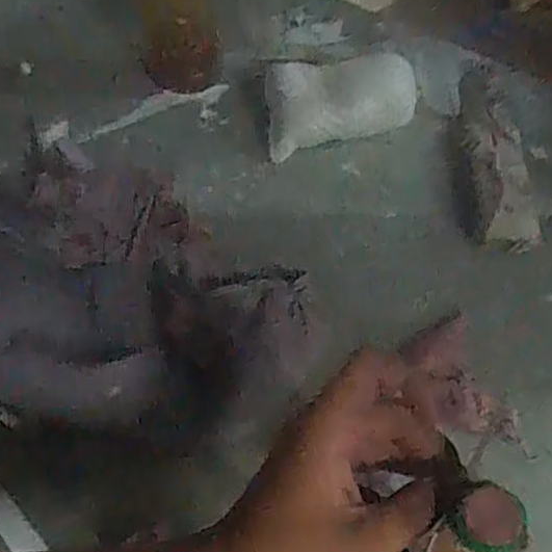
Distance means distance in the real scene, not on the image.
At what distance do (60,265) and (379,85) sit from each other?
405 millimetres

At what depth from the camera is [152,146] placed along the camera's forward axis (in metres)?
0.881

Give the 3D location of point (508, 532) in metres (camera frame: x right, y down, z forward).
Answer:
(0.104, 0.114, 0.297)

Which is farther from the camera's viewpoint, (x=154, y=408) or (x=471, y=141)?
(x=471, y=141)

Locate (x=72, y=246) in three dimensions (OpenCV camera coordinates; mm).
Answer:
(-197, -28, 656)

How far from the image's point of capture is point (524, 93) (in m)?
0.845

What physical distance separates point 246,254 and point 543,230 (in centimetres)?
29.6

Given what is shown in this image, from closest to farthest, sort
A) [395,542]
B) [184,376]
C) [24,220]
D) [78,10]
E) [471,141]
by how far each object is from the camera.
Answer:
[395,542] → [184,376] → [24,220] → [471,141] → [78,10]

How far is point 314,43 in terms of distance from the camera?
95.0 centimetres

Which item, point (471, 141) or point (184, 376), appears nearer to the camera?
point (184, 376)

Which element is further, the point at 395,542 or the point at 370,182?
the point at 370,182

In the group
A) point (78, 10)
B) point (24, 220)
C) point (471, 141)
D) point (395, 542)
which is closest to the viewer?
point (395, 542)

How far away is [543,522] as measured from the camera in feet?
1.600

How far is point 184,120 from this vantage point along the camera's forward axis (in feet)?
2.874

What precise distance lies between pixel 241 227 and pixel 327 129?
0.165 m

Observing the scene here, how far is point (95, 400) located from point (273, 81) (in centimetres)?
43.0

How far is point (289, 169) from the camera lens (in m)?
0.775

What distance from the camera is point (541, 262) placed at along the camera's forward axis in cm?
66.4

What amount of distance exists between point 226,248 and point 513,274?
283 millimetres

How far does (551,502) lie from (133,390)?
33.8cm

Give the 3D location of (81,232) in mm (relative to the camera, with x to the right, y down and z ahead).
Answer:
(-188, -42, 657)

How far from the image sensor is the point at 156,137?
880 mm

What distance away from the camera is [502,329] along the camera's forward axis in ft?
2.101
